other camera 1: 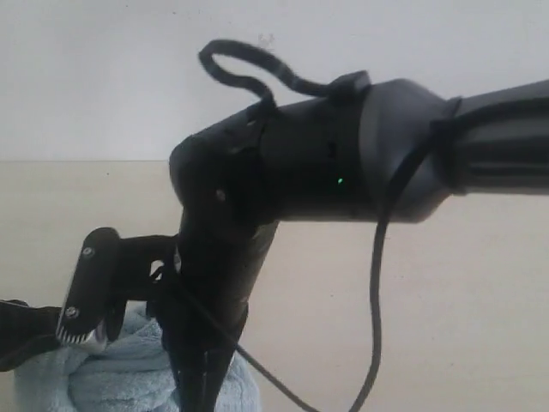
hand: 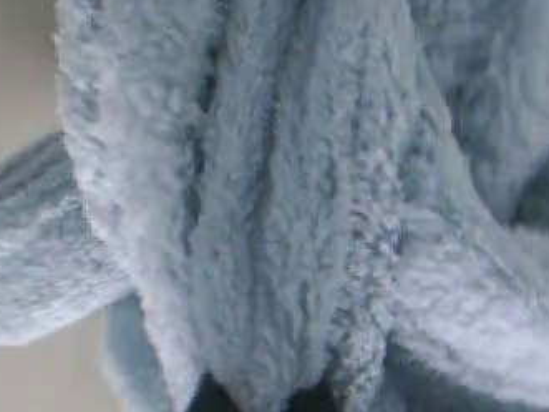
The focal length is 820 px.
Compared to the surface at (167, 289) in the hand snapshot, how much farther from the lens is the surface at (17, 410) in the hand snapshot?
The camera's distance to the surface at (17, 410) in the hand snapshot is greater than its distance to the surface at (167, 289) in the hand snapshot by 3.8 inches.
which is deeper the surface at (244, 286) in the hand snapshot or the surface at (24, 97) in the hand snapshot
Of the surface at (244, 286) in the hand snapshot and the surface at (24, 97) in the hand snapshot, the more remote from the camera is the surface at (24, 97) in the hand snapshot.
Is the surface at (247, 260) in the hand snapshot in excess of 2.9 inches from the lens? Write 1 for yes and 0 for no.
1
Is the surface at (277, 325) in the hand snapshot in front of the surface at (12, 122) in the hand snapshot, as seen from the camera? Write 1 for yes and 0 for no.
1
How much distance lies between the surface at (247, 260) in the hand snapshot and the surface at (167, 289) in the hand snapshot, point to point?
Measured in 3D, the distance from the surface at (247, 260) in the hand snapshot to the surface at (167, 289) in the hand snapshot is 0.5 inches.
